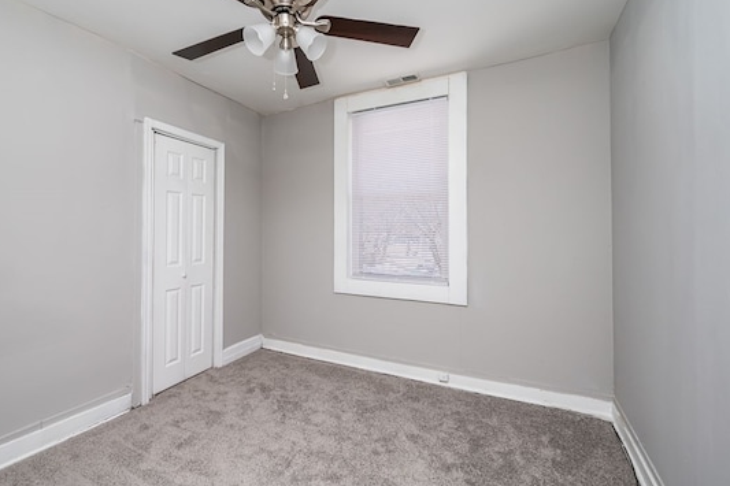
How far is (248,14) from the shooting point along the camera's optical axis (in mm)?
1939

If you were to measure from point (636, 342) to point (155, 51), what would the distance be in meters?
3.61

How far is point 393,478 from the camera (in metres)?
1.78

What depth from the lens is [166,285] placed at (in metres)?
2.64

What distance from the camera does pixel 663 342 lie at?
1599 millimetres

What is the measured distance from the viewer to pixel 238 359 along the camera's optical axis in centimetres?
332

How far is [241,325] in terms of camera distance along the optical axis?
3409 mm

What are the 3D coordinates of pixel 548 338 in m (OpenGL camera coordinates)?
(1.33, -0.70, -2.58)

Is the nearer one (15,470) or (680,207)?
(680,207)

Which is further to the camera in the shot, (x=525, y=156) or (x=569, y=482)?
(x=525, y=156)

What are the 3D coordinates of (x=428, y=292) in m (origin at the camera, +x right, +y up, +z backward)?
(0.52, -0.42, -2.93)

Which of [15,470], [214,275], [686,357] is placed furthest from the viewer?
[214,275]

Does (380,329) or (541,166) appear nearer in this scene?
(541,166)

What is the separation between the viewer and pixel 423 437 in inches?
84.3

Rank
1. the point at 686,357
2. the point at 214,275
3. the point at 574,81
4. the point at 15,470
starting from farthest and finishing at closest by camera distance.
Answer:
the point at 214,275 > the point at 574,81 > the point at 15,470 > the point at 686,357

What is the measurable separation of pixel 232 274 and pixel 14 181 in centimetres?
181

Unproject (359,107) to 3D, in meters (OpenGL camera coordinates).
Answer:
(-0.07, 1.31, -3.14)

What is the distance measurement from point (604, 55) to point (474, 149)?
100 centimetres

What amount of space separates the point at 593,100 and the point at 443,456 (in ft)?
8.29

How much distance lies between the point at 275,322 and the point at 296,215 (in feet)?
3.95

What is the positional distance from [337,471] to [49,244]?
2133 mm

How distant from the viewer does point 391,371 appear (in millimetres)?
3091

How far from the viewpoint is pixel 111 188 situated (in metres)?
2.19
